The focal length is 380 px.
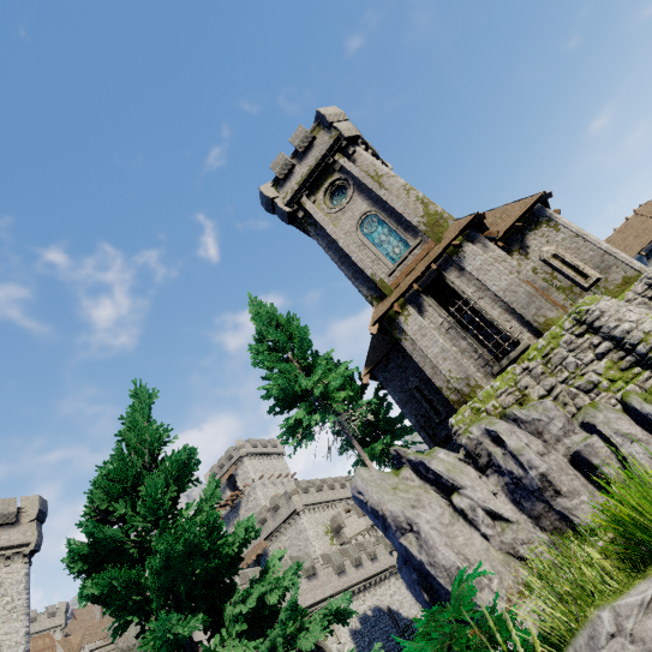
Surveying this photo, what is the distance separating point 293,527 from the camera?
51958 millimetres

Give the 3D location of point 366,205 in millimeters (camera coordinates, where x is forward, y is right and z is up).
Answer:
(21455, 2315, 6799)

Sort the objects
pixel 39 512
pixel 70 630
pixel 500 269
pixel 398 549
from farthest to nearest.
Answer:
pixel 70 630 → pixel 39 512 → pixel 500 269 → pixel 398 549

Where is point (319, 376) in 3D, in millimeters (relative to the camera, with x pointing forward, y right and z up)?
(19029, -282, -2457)

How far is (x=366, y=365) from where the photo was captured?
2226cm

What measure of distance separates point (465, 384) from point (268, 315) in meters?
11.4

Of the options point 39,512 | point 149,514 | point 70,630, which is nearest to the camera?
point 149,514

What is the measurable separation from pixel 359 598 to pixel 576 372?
34.6m

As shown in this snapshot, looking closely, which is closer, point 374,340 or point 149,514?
point 149,514

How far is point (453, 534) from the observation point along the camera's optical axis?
12176 millimetres

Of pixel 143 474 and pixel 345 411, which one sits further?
pixel 345 411

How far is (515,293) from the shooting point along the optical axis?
1514cm

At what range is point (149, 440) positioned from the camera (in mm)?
9383

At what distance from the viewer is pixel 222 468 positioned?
70.6 metres

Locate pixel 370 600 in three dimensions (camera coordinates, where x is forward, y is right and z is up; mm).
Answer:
(37982, 4353, -26681)

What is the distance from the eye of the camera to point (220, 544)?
8.02 metres

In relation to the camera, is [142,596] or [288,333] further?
[288,333]

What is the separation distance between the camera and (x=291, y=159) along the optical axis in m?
25.9

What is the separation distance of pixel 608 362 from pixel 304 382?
1204cm

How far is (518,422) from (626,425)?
295 centimetres

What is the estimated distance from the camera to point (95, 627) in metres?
61.9

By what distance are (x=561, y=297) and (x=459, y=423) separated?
612 cm

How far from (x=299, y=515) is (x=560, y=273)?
46.4 m
